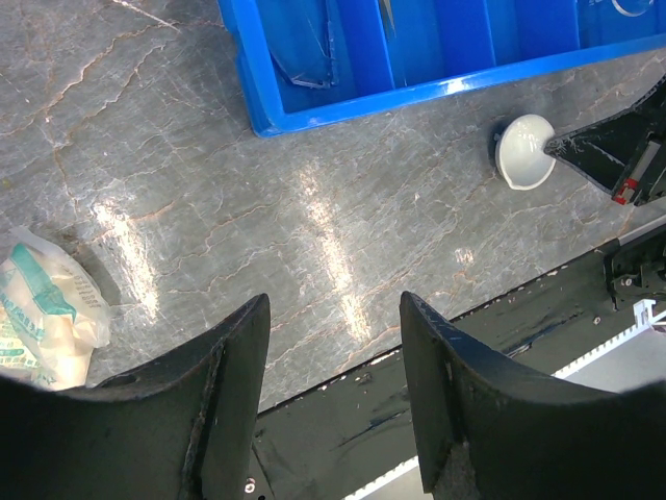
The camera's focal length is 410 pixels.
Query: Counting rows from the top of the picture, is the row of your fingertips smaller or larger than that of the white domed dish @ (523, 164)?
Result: larger
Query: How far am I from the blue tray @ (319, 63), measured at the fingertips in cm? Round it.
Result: 22
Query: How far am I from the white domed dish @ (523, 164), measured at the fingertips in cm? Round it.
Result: 30
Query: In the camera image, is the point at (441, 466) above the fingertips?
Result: no
